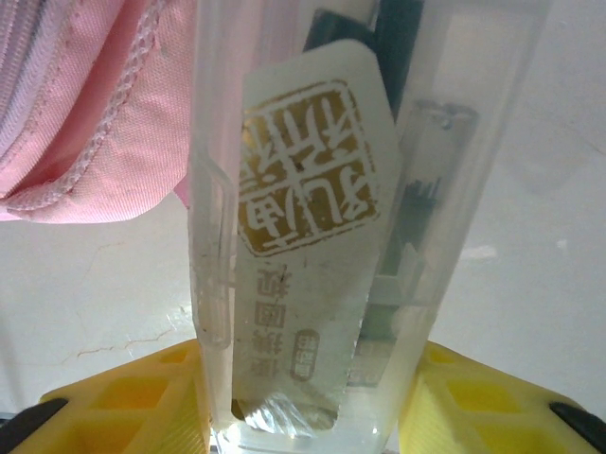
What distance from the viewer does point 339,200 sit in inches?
2.47

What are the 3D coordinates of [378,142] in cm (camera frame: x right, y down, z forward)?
(1.3, -1.4, 6.0)

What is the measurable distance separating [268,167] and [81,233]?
0.675 ft

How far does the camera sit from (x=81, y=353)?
266mm

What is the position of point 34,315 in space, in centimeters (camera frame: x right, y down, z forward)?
(-19.3, 6.4, 26.7)

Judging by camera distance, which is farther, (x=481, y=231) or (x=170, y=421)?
(x=481, y=231)

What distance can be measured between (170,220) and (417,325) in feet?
0.518

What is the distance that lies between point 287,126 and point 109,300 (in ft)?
0.734

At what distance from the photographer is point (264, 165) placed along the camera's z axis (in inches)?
2.42

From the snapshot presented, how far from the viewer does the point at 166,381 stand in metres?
0.071

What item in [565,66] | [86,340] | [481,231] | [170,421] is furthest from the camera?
[86,340]

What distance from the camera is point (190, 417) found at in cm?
7.3

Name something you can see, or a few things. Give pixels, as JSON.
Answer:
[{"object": "clear case", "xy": [312, 189]}]

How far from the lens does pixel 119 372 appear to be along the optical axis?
74 millimetres

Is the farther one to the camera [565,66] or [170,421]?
[565,66]

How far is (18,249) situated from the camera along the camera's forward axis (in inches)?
9.69

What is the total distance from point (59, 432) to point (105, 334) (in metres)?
0.219

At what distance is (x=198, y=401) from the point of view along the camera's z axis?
0.077 metres
